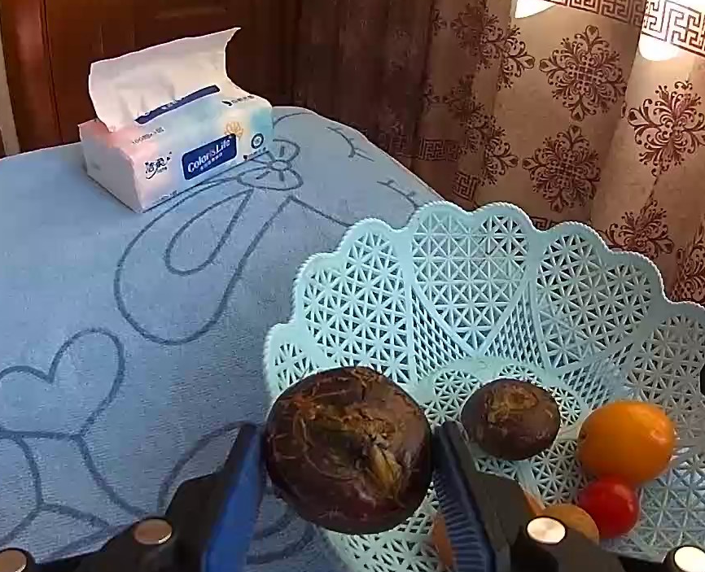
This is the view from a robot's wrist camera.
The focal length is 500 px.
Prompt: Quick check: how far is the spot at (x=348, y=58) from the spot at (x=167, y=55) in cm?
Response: Approx. 67.8 centimeters.

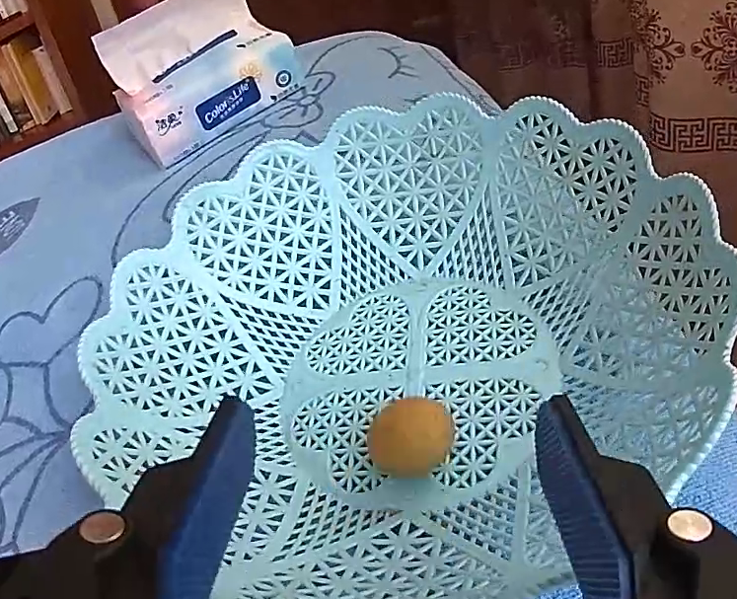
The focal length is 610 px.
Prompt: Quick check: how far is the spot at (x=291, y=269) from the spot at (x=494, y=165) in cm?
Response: Approx. 9.7 centimeters.

